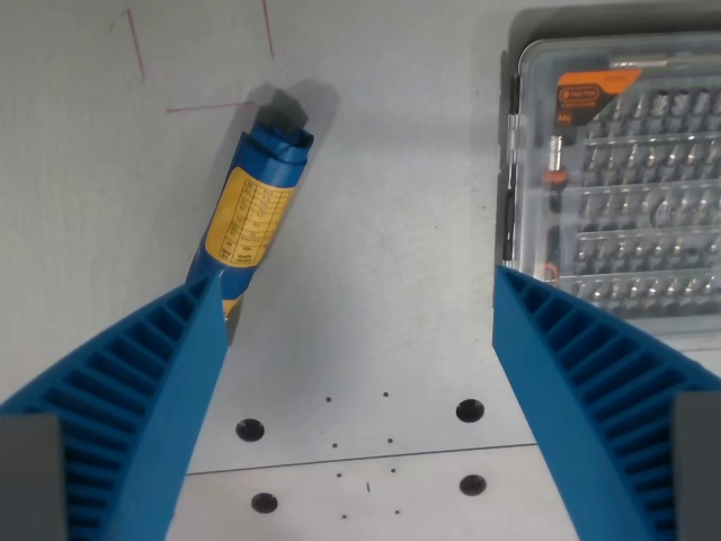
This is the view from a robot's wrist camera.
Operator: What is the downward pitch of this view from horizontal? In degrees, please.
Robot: 64 degrees
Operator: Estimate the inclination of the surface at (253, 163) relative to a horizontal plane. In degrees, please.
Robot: 37 degrees
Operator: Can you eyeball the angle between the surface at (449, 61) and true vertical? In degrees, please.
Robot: 90 degrees
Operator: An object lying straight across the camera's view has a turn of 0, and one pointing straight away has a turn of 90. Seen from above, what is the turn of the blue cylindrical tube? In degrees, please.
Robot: 65 degrees
